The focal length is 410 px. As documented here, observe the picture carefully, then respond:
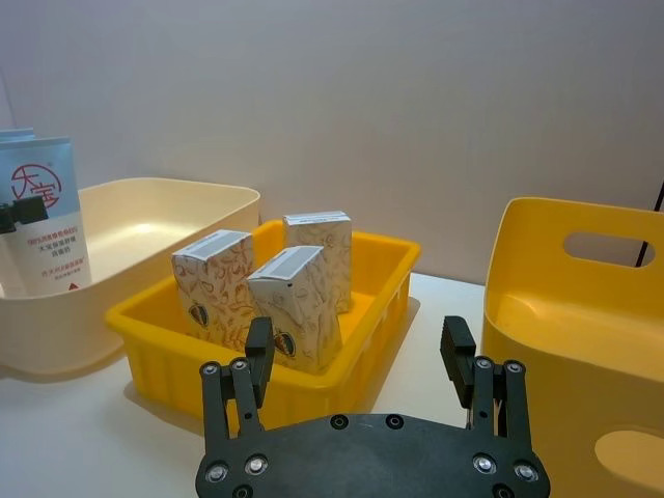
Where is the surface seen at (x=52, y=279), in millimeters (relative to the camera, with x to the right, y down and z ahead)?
(-250, 27, 359)

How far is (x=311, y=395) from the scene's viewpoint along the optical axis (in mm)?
231

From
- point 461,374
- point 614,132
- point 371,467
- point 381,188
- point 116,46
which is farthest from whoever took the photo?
point 116,46

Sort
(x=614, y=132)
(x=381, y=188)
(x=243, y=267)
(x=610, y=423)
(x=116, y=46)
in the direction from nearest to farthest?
(x=610, y=423), (x=243, y=267), (x=614, y=132), (x=381, y=188), (x=116, y=46)

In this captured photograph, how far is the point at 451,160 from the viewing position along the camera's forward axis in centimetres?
46.5

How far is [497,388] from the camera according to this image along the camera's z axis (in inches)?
5.68

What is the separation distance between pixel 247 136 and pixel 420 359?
372 mm

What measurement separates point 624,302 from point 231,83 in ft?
1.73

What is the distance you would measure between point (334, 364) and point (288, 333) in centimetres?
4.9

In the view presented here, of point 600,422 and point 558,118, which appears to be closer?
point 600,422

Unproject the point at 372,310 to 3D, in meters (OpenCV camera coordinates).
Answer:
(0.029, 0.046, 0.301)

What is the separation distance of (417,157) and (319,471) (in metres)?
0.42

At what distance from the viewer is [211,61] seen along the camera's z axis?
535mm

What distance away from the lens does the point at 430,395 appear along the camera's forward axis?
32.9cm

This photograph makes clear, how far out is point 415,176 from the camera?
1.604 feet

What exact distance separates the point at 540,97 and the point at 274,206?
354 mm

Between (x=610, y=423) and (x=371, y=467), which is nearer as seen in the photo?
(x=371, y=467)

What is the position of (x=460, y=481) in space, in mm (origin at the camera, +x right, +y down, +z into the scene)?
(32, 59, 103)

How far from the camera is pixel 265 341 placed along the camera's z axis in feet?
0.52

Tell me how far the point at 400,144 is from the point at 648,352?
32.7 centimetres

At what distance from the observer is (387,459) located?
0.11 m

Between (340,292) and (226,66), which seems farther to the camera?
(226,66)

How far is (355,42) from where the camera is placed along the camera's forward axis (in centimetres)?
45.8
